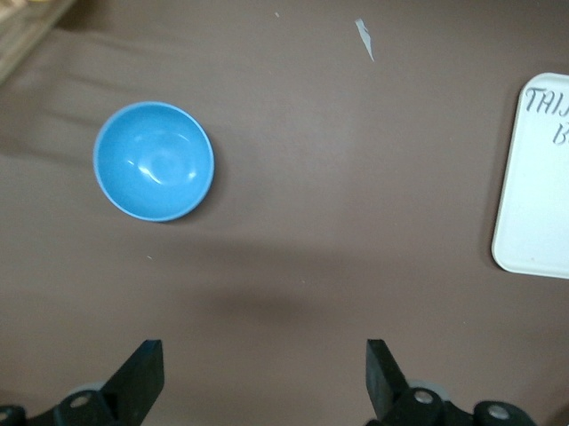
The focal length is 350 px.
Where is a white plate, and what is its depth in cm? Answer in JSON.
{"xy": [530, 244], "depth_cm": 47.1}
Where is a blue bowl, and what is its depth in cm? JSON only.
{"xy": [153, 154], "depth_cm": 42.6}
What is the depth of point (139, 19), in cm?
42.5
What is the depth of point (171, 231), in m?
0.451
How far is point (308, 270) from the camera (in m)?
0.464
